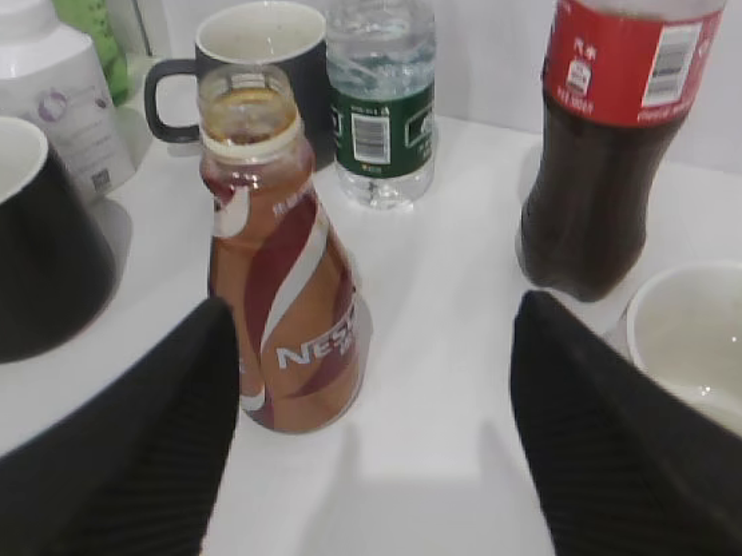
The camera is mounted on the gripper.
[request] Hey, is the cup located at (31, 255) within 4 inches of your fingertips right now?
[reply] Nope.
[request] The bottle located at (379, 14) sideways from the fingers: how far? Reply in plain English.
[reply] Roughly 0.2 inches to the right for the bottle located at (379, 14).
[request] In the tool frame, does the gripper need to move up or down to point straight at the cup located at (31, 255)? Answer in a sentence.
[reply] In the tool frame, pointing straight at the cup located at (31, 255) requires the gripper to move down.
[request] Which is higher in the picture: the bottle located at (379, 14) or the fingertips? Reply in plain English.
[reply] In the picture, the bottle located at (379, 14) appears higher than the fingertips.
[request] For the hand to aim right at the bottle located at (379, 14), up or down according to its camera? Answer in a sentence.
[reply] Shift up.
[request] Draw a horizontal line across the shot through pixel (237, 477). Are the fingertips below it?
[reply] Nope.
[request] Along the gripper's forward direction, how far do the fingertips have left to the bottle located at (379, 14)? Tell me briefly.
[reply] About 9.0 inches along the axis.
